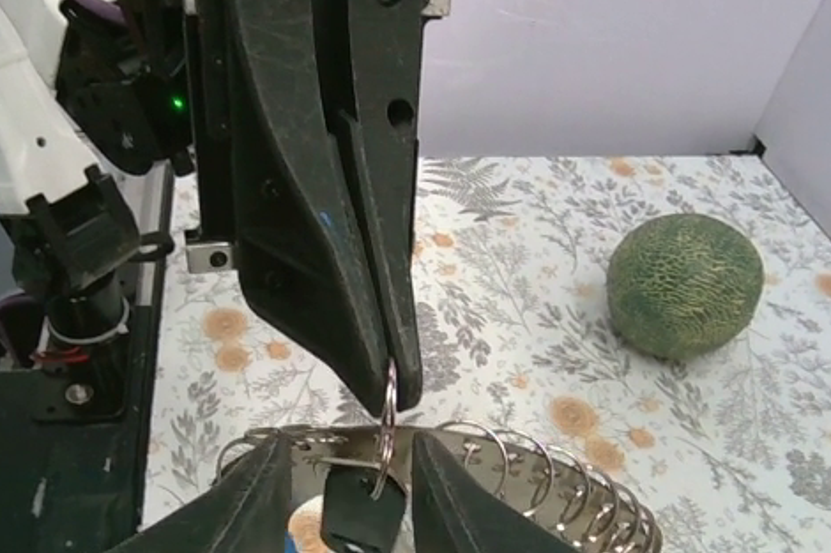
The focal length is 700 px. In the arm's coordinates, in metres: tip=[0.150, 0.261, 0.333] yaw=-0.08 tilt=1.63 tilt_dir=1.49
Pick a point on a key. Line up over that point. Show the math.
Key: pixel (361, 527)
Where the gripper would land: (340, 534)
Offset right in the image ≈ 0.006 m
Offset up in the image ≈ 0.002 m
Image right, in the arm's axes = (cos(yaw), sin(yaw)) = (cos(-0.08), sin(-0.08)) = (0.997, -0.080)
Image up, in the arm's axes = (-sin(yaw), cos(yaw)) = (0.080, 0.997)
Move = offset right × image right + offset up × image up = 0.006 × (0.997, -0.080) + 0.002 × (0.080, 0.997) = (0.006, 0.002) m
New position = tip + move = (0.150, 0.261) + (0.006, 0.002) = (0.156, 0.263) m
Length of the move = √(0.006² + 0.002²) = 0.006 m
Lined up to begin with (within 0.02 m)? 0.006 < 0.02, so yes
